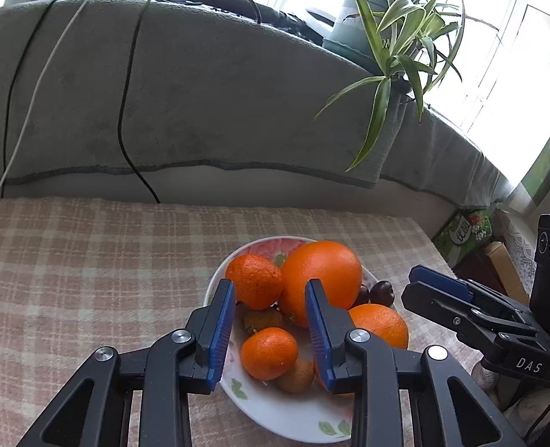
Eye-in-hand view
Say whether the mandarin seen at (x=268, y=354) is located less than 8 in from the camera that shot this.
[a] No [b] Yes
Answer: [b] Yes
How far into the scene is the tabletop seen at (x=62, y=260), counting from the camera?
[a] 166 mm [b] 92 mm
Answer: [a] 166 mm
